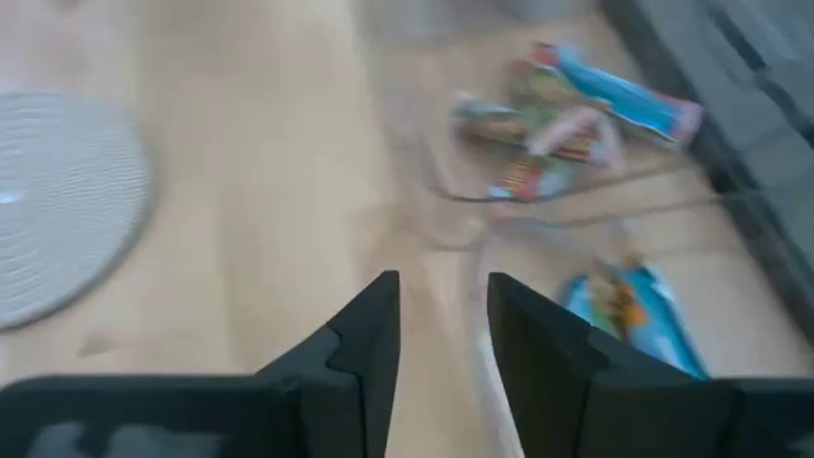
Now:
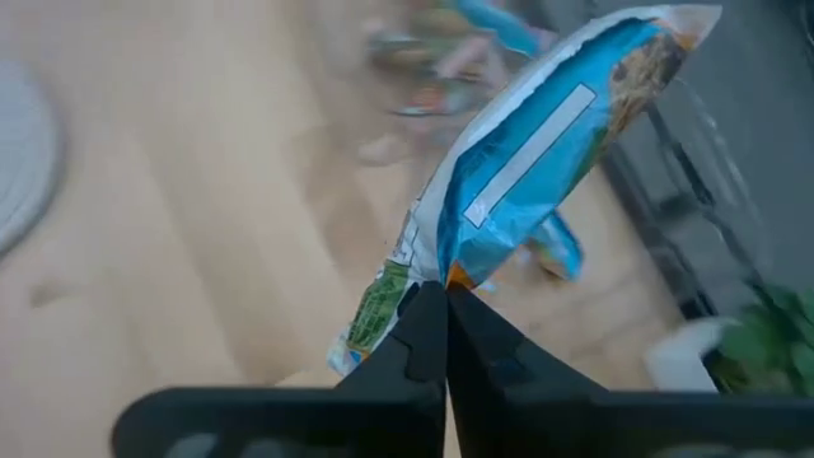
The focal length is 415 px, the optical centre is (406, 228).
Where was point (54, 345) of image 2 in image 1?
hidden
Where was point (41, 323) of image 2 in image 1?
hidden
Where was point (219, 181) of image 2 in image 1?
[273, 252]
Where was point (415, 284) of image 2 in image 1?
moved
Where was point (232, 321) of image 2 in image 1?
hidden
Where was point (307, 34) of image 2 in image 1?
[391, 107]
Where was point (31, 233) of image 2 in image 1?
[99, 285]
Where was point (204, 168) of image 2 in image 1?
[261, 237]
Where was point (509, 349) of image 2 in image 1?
on the gripper
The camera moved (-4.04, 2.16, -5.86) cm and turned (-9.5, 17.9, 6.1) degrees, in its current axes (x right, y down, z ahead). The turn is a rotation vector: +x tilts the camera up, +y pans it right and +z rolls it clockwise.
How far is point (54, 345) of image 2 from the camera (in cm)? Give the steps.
In image 1: hidden, so can't triangulate
Depth ≈ 25.9 cm
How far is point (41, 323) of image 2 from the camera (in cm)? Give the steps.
In image 1: hidden, so can't triangulate
Depth ≈ 26.0 cm
